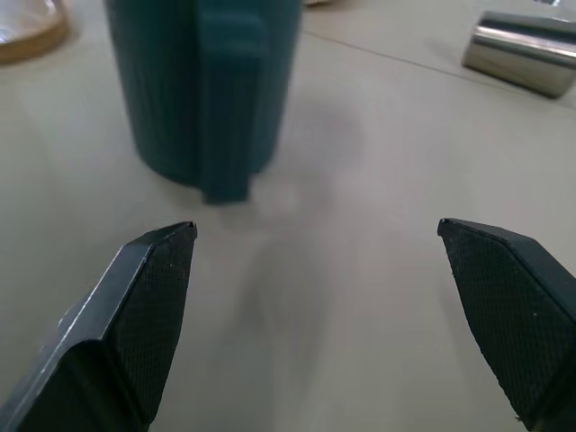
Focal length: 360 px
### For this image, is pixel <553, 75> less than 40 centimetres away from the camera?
yes

